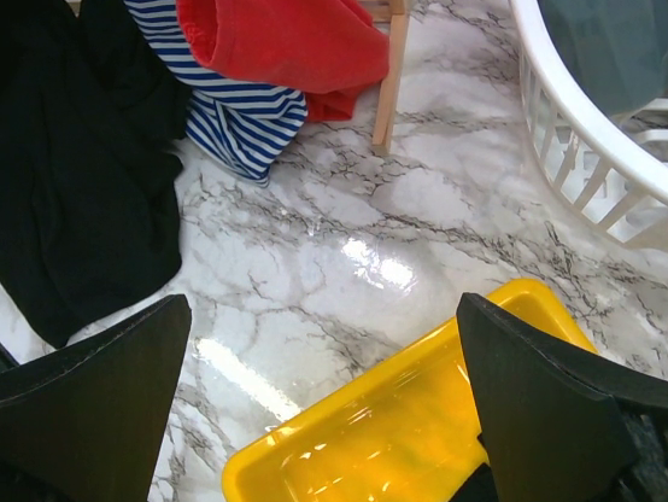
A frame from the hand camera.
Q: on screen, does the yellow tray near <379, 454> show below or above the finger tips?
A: below
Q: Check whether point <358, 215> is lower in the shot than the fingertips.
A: no
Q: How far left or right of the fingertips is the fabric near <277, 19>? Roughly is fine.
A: left 0.03 m
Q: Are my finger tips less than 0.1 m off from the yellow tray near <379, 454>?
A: no
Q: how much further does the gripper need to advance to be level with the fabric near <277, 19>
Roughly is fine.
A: 0.17 m
